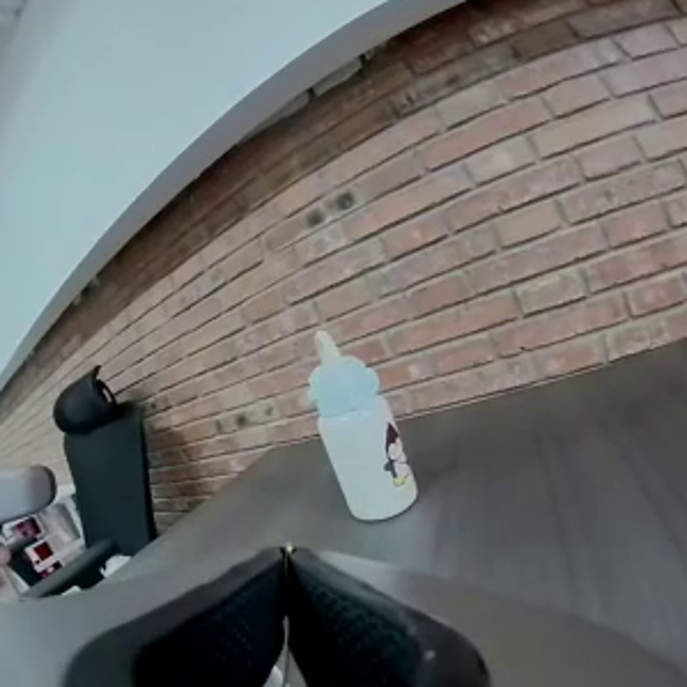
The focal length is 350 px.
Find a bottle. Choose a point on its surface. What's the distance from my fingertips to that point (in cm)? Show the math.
Where the fingertips would meet: pixel (279, 542), depth ≈ 10.7 cm
Bottle: pixel (357, 435), depth ≈ 36.0 cm
Ahead = object depth - fingertip depth = 36.0 - 10.7 = 25.3 cm
Right of the fingertips ≈ 6.6 cm
Down from the fingertips ≈ 0.6 cm
Total distance = √(ahead² + right² + down²) = √(25.3² + 6.6² + 0.6²) = 26.2 cm
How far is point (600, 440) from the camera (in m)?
0.316
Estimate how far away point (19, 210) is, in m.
0.950
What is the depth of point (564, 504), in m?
0.263
